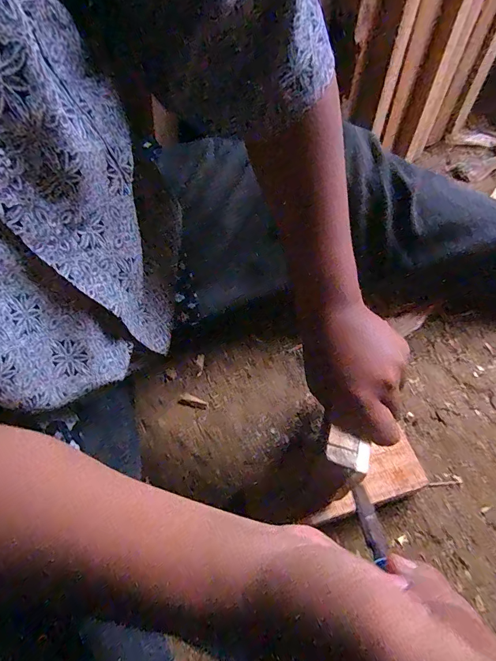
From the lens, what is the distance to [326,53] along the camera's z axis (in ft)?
0.928

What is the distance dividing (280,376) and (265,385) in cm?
2.6

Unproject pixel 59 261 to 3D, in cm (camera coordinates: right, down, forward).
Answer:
(-12.9, -4.7, 25.2)

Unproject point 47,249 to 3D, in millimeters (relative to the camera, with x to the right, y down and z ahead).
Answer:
(-131, -53, 241)

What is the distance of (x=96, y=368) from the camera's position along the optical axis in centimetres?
30.4

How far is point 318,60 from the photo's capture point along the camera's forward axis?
0.913 ft

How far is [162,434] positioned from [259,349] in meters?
0.187

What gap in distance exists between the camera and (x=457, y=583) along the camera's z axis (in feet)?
1.281

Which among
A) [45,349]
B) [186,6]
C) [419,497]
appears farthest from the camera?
[419,497]

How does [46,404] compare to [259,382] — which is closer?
[46,404]

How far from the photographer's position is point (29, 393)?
0.261 metres

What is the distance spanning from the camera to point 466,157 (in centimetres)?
82.9

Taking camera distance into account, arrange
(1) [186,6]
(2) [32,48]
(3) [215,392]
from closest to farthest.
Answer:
(2) [32,48] → (1) [186,6] → (3) [215,392]

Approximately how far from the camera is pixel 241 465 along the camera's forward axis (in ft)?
1.536

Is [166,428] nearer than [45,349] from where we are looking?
No

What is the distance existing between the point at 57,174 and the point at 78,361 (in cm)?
14.3

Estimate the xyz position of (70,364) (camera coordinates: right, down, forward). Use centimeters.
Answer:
(-14.1, 2.7, 29.5)

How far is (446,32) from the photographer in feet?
2.044

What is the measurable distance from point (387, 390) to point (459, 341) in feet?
1.027

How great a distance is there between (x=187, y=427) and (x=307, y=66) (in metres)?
0.417

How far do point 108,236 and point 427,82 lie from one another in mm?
686

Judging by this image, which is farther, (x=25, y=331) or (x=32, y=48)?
(x=25, y=331)

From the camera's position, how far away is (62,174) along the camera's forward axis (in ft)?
0.713
